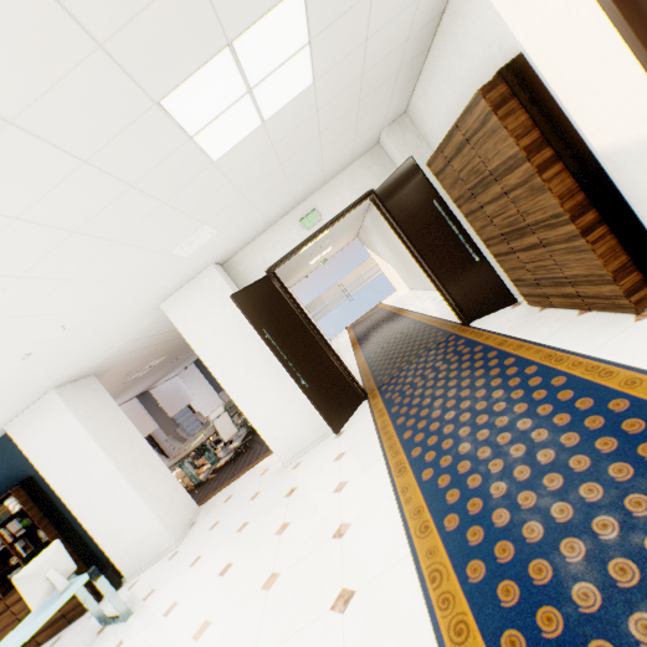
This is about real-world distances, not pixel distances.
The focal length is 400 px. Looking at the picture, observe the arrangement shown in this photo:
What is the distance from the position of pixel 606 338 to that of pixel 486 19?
2.72m

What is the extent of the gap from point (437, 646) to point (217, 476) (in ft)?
24.3

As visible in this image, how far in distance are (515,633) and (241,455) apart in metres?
7.76

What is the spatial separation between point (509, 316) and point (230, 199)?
3740 mm

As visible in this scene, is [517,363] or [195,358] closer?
[517,363]

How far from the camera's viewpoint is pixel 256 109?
2.85 meters

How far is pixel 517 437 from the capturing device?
111 inches

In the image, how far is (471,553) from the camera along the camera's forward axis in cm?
221

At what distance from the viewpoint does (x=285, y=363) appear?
5.56m

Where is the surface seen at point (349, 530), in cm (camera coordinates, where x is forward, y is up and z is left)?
(325, -169, -21)

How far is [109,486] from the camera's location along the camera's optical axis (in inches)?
236

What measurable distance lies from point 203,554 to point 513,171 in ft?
18.0

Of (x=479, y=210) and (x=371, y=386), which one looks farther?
(x=371, y=386)

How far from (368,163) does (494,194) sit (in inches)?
99.4

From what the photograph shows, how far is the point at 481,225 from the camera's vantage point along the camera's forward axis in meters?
4.61

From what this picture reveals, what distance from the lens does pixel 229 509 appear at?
19.4 feet

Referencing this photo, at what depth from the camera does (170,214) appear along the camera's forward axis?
3.42 metres

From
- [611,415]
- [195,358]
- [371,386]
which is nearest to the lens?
[611,415]

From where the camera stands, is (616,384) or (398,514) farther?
(398,514)

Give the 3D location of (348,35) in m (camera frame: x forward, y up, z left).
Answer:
(2.79, 2.03, -0.18)

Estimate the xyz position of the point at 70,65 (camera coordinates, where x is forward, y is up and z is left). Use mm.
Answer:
(1618, 1052, 1031)

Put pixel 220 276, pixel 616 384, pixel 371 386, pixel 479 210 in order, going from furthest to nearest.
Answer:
pixel 371 386 → pixel 220 276 → pixel 479 210 → pixel 616 384

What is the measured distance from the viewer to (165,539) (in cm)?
605
